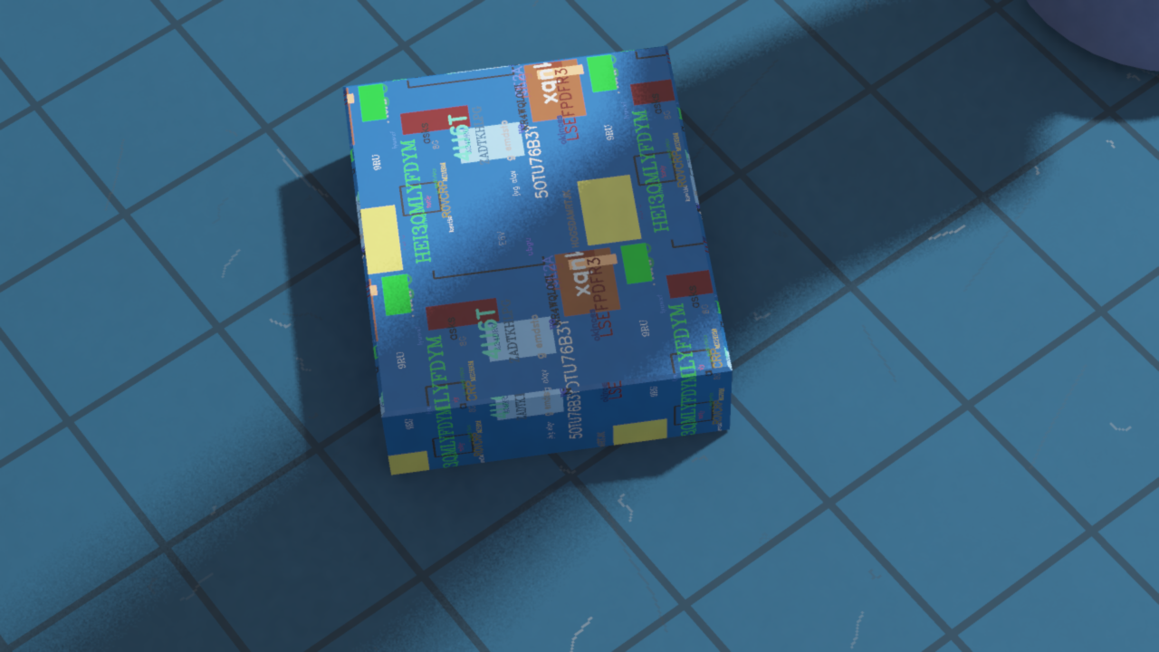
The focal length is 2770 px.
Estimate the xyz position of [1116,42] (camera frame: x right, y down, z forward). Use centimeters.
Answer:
(12.6, -6.7, 65.0)

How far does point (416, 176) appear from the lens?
2.019 ft

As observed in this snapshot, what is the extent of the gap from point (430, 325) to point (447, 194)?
1.36 inches

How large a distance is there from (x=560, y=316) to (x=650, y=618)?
67 mm

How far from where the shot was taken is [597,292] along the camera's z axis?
0.598 m

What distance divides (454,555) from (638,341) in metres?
0.061

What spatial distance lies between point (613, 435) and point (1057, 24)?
0.153 metres

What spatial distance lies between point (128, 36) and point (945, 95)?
19.8 cm

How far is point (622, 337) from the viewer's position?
0.592 m

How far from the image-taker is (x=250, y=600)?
23.21 inches

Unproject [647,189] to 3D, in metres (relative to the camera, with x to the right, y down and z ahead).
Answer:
(0.015, -0.030, 0.612)

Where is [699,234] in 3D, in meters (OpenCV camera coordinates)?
(0.026, -0.020, 0.605)

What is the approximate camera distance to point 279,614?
0.588 m

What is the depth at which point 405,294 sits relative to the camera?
599 millimetres

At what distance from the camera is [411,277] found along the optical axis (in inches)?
23.66

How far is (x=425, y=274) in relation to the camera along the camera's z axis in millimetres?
601

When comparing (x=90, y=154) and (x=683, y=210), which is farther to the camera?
(x=90, y=154)

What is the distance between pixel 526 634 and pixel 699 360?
0.224ft

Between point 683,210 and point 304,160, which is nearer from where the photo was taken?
point 683,210

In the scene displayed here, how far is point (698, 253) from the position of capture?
1.977 ft
